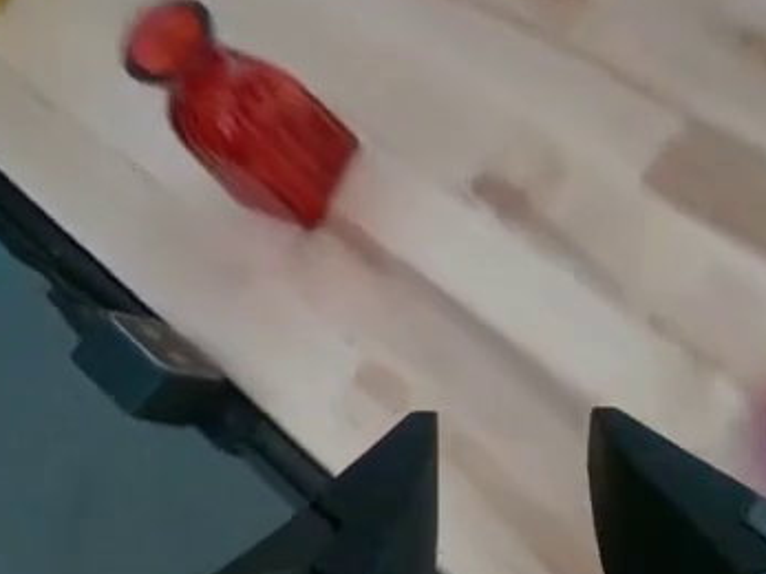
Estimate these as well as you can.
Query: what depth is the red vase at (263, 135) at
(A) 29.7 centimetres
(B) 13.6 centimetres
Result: A
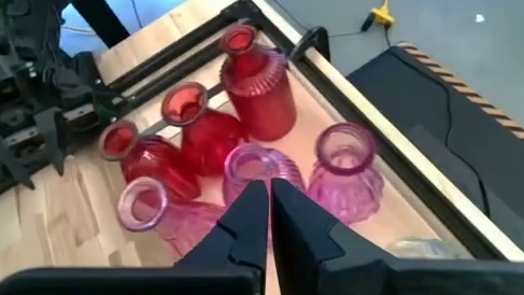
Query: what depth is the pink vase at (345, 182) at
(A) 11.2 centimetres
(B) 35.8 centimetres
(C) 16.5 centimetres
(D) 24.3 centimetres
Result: D
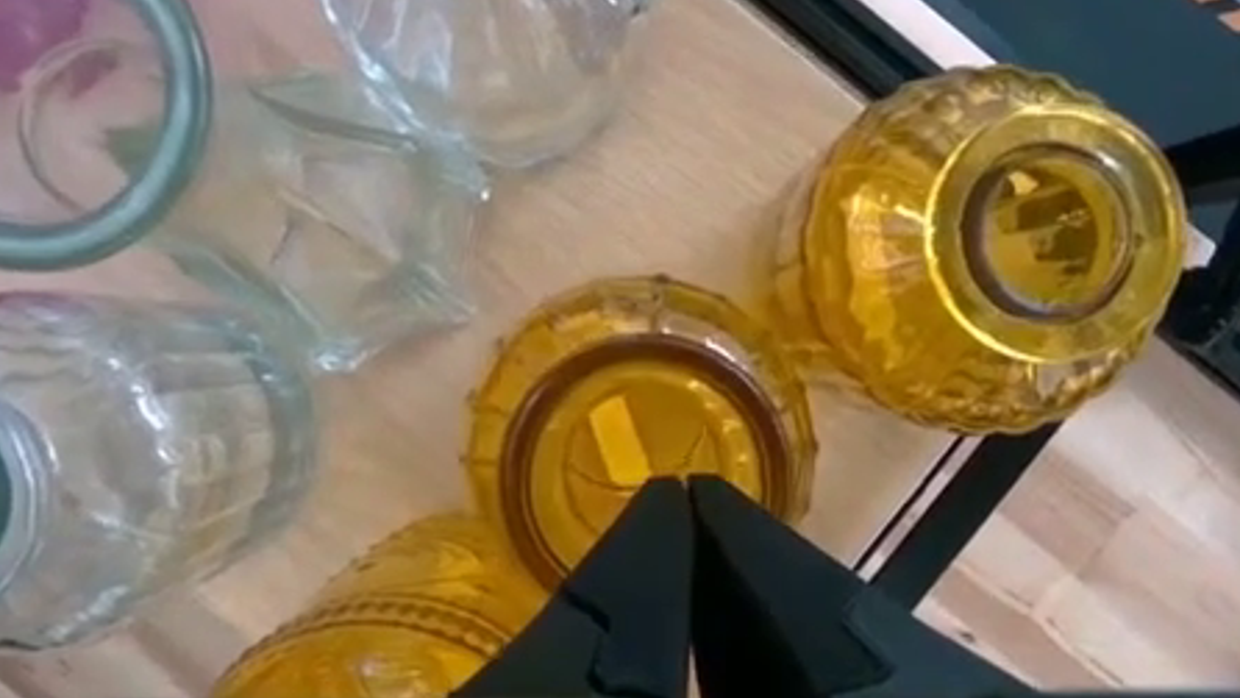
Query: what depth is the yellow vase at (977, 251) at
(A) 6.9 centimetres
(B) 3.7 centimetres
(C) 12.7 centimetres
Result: C
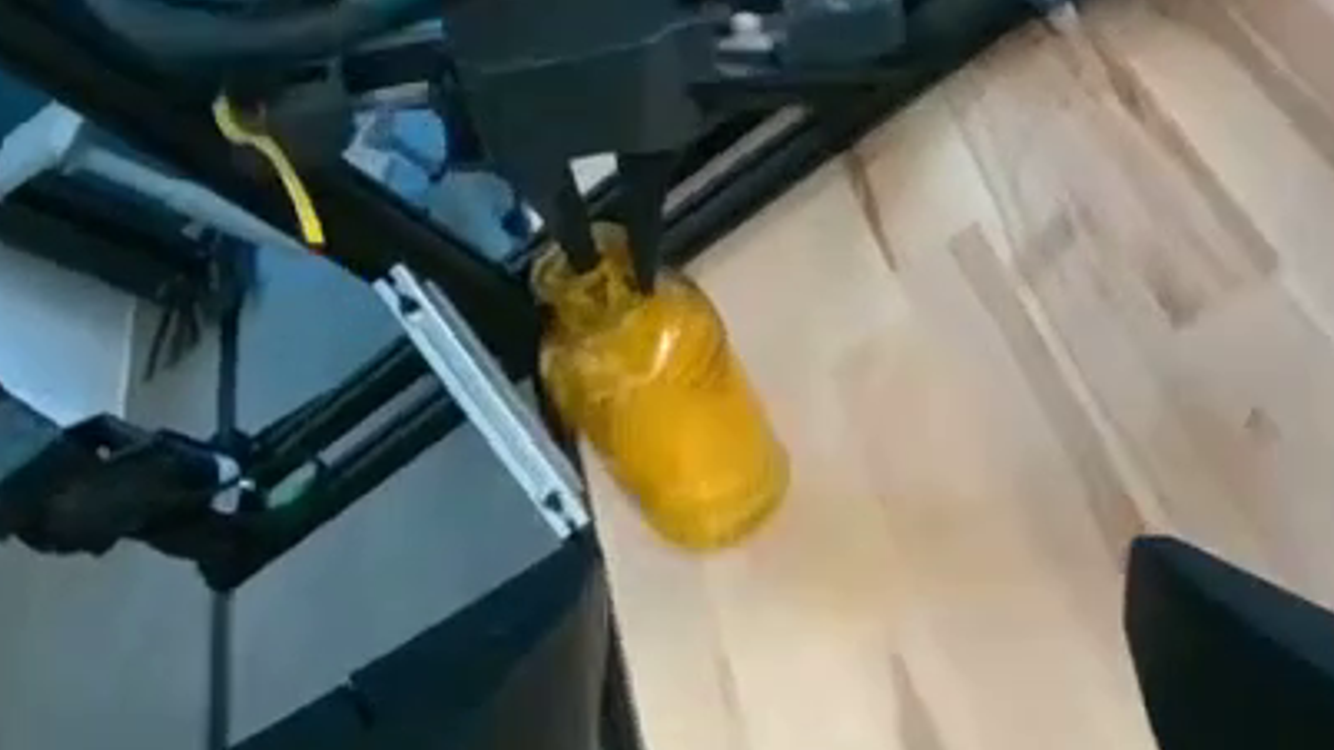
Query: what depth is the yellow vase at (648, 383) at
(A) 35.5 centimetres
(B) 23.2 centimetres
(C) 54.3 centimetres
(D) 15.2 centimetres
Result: A
